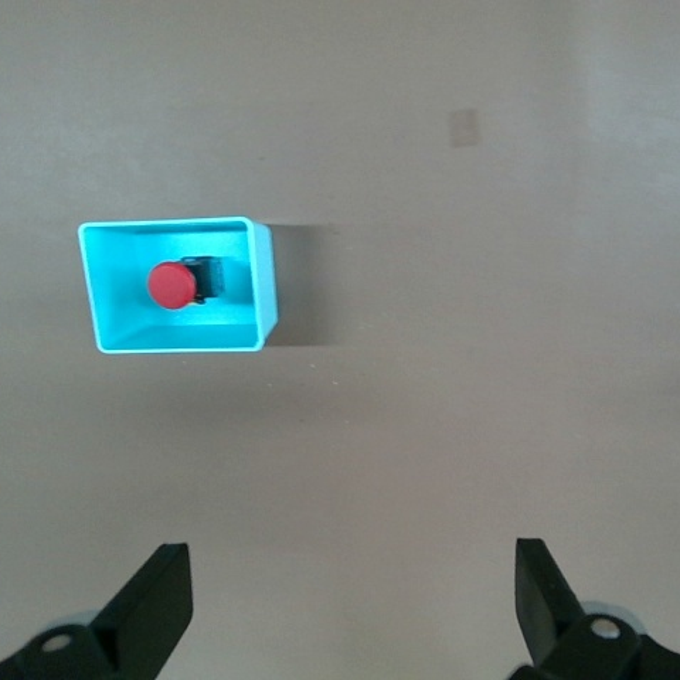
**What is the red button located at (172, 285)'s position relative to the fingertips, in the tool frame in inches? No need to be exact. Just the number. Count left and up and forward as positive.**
(+7, +3, +11)

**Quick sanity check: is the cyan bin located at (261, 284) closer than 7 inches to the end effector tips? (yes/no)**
No

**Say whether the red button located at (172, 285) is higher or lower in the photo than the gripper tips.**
Higher

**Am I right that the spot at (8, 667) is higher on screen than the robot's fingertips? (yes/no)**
No

